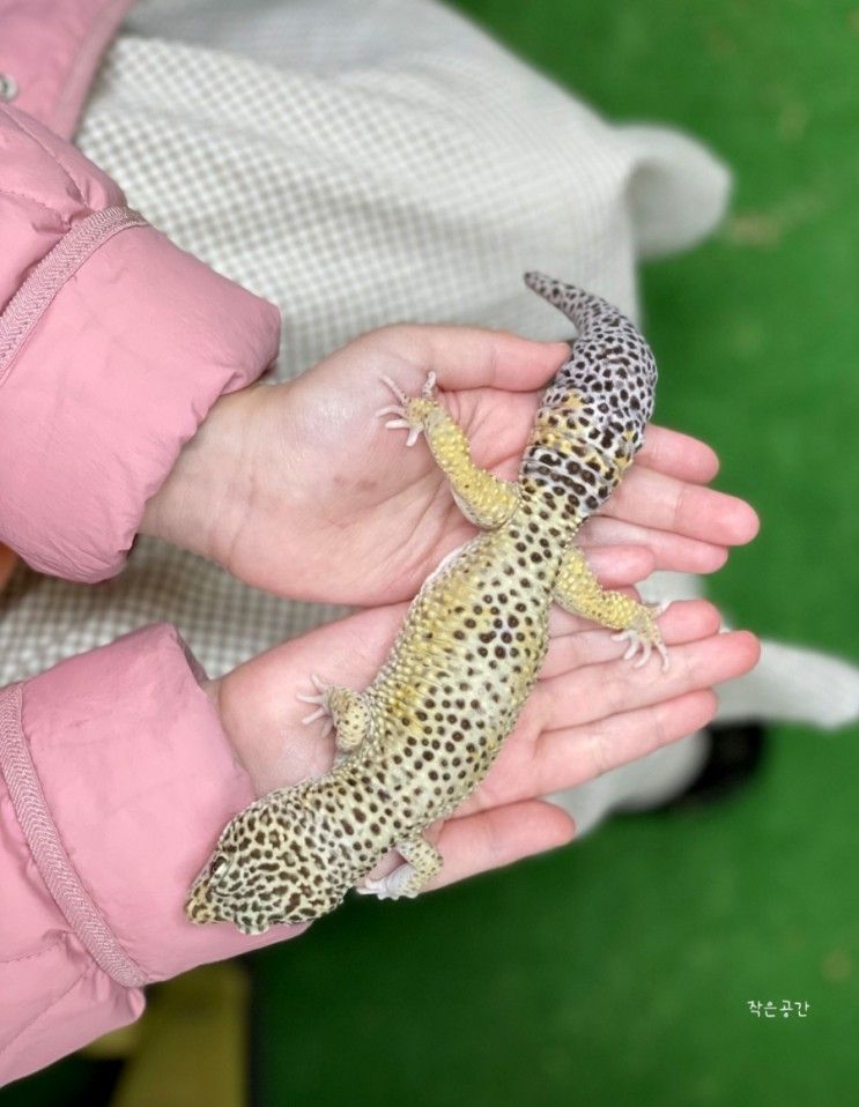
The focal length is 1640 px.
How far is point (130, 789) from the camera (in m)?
0.670
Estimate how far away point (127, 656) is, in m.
0.686
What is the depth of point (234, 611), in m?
0.789
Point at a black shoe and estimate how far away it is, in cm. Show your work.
Position in the image: (724, 765)
Endpoints: (682, 810), (761, 725)
Size in the image = √((761 - 682)² + (810 - 725)²) = 116 px
Real size ≈ 7.0 cm
Distance = focal length · real size / size in the image = 1640 · 7.0 / 116 = 99.0 cm
